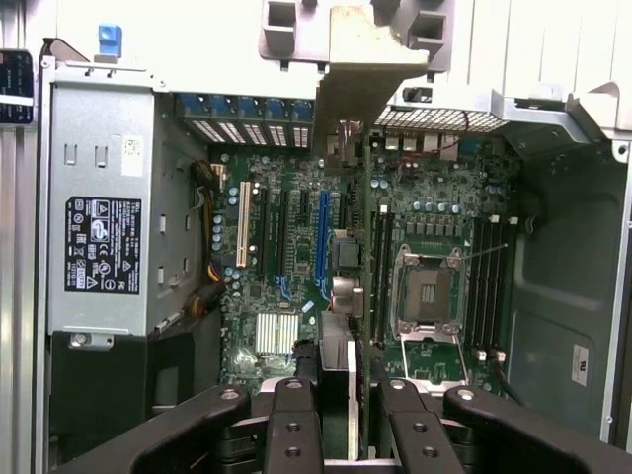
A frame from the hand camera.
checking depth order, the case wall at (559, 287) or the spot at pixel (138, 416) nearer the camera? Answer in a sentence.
The spot at pixel (138, 416) is in front.
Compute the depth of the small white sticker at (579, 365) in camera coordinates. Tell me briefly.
31.1 cm.
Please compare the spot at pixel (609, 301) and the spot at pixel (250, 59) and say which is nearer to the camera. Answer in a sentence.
Pretty sure it's the spot at pixel (609, 301).
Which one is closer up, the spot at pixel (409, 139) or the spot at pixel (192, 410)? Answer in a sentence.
The spot at pixel (192, 410) is in front.
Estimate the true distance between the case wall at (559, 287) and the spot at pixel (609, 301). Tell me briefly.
6.8 cm
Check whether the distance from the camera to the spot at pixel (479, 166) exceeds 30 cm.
yes
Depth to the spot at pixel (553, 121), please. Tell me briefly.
Somewhere near 27.3 cm.
